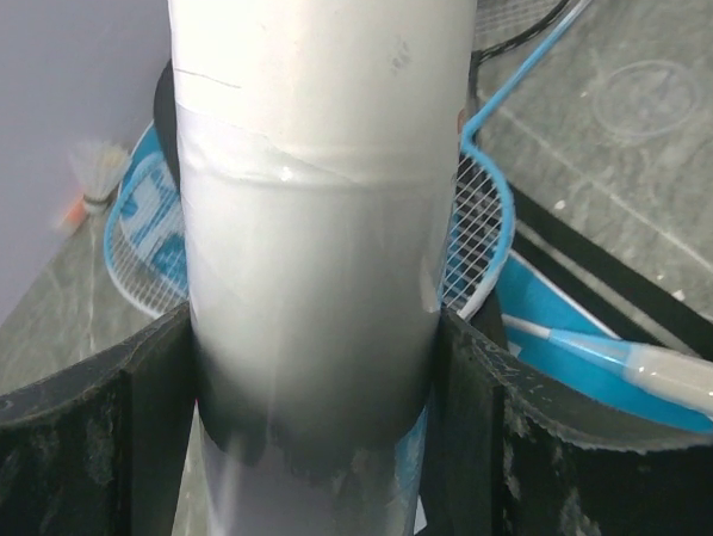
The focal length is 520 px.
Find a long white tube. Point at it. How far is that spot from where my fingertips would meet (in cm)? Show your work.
Where the fingertips would meet: at (319, 313), depth ≈ 14.9 cm
Long white tube: at (322, 47), depth ≈ 8.4 cm
Ahead = object depth - fingertip depth = 8.4 - 14.9 = -6.5 cm
Right of the fingertips ≈ 0.3 cm
Down from the fingertips ≈ -5.1 cm
Total distance = sqrt(ahead^2 + right^2 + down^2) = sqrt((-6.5)^2 + 0.3^2 + (-5.1)^2) = 8.3 cm
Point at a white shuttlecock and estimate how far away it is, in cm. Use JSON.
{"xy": [101, 160], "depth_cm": 60.2}
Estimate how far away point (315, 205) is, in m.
0.093
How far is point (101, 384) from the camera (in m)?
0.085
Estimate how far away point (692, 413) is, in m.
0.265
